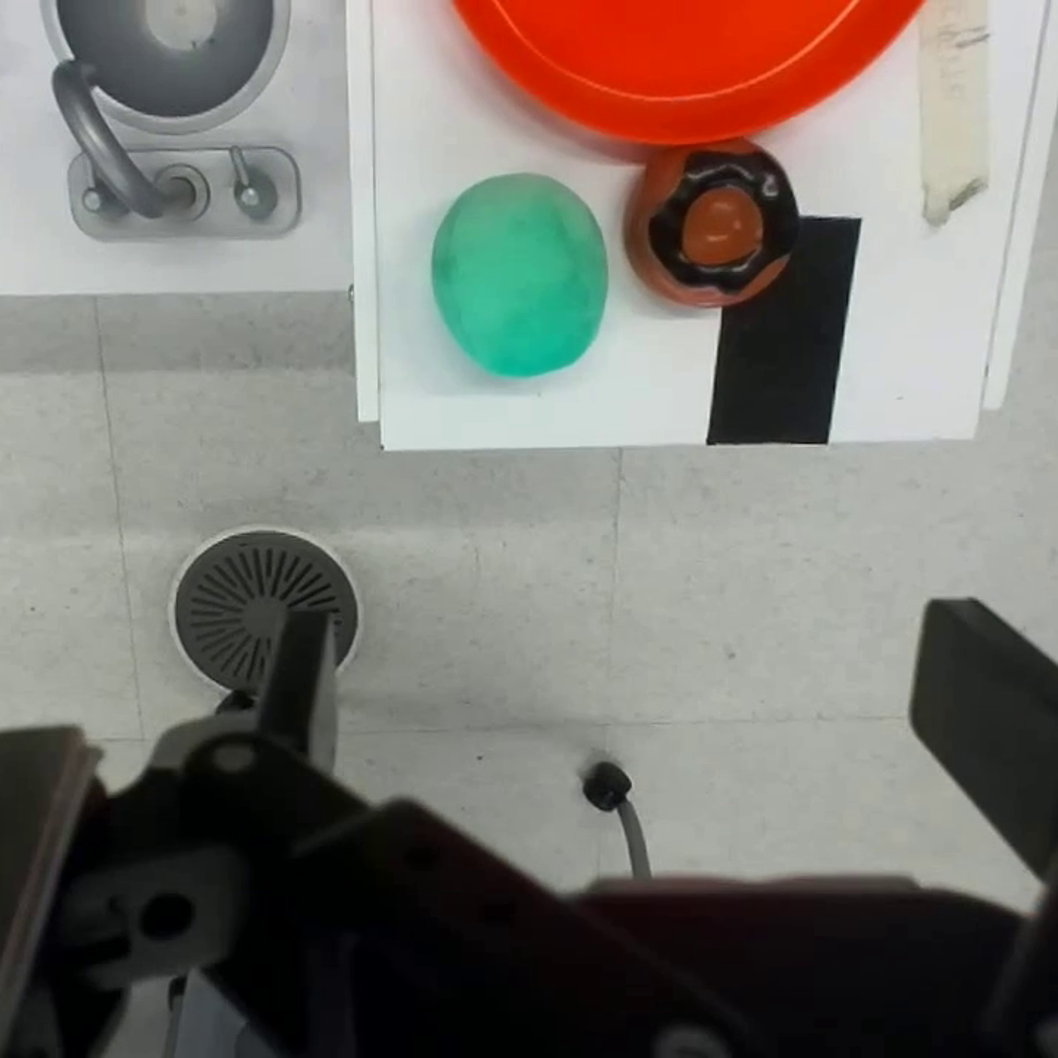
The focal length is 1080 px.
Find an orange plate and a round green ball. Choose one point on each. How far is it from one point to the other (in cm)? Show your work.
Orange plate: pixel (676, 71), depth ≈ 38.0 cm
Round green ball: pixel (519, 254), depth ≈ 35.4 cm
Gap in the image plane ≈ 9.2 cm
Depth gap = 38.0 - 35.4 = 2.6 cm
Straight-line distance = sqrt(gap in the image plane^2 + depth gap^2) = sqrt(9.2^2 + 2.6^2) = 9.6 cm
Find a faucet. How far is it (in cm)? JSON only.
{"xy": [147, 200], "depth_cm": 61.3}
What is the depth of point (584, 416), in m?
0.428
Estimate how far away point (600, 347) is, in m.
0.418
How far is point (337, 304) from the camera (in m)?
1.209
